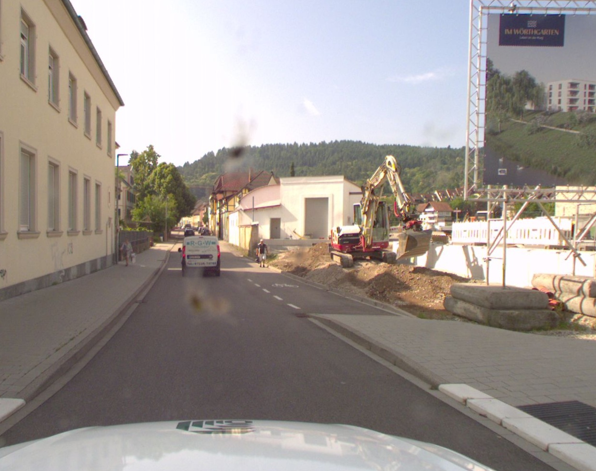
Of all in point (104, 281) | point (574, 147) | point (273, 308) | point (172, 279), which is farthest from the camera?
point (172, 279)

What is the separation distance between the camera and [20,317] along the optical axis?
25.7 feet

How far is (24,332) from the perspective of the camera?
260 inches

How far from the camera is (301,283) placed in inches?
745

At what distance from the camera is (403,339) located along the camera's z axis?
23.6 feet

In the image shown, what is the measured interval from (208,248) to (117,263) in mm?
8154

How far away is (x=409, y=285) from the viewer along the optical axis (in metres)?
15.5

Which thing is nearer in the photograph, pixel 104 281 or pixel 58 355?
pixel 58 355

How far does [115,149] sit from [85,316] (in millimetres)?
18990

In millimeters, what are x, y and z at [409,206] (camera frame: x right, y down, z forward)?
(3383, -903, 16141)

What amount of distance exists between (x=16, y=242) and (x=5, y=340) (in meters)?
5.60

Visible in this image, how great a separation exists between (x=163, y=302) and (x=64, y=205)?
6.00 m

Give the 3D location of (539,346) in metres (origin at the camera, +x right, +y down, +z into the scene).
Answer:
(3.00, 1.42, 6.75)

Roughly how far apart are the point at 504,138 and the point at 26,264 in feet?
37.0

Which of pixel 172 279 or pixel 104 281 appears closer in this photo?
pixel 104 281

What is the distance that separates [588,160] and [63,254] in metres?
14.2

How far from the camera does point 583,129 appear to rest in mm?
9517

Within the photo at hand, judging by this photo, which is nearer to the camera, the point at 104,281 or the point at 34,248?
the point at 34,248

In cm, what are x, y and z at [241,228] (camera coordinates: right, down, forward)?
(-601, -69, 4560)

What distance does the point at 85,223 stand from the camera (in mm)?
18828

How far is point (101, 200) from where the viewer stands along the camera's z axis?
2153 cm

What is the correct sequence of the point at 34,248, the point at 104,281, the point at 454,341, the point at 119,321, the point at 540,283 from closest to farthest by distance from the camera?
the point at 454,341
the point at 119,321
the point at 540,283
the point at 34,248
the point at 104,281

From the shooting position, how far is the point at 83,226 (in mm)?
17716
